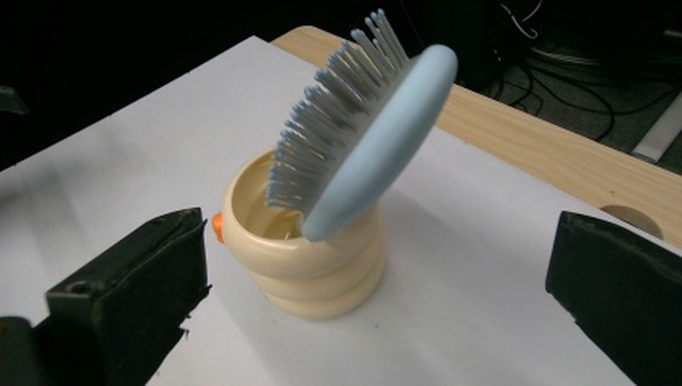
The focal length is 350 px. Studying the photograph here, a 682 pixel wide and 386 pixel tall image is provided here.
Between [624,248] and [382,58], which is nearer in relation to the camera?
[624,248]

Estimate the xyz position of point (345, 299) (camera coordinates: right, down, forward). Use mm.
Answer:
(3, 73, 240)

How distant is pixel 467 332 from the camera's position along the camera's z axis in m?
0.24

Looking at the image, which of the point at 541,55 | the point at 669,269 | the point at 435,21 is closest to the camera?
the point at 669,269

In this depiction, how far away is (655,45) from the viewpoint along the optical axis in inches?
40.75

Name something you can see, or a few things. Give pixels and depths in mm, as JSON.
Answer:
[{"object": "cream ringed cup", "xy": [314, 266], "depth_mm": 195}, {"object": "pale blue hairbrush", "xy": [370, 137], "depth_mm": 96}]

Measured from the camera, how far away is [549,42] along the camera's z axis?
5.111 feet

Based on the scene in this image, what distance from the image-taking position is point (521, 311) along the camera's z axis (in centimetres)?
24.3

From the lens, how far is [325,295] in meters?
0.22

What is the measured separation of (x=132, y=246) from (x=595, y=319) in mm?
96

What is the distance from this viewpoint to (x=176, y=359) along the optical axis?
25.9 centimetres

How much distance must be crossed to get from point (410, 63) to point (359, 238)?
116 millimetres

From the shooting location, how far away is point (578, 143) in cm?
35.3

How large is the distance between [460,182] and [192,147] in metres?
0.30

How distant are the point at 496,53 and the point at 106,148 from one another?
1.38 metres

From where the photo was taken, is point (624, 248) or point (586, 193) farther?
point (586, 193)

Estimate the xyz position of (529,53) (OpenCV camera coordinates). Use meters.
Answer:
(0.838, -0.615, 1.535)

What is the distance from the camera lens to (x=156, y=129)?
44.7cm
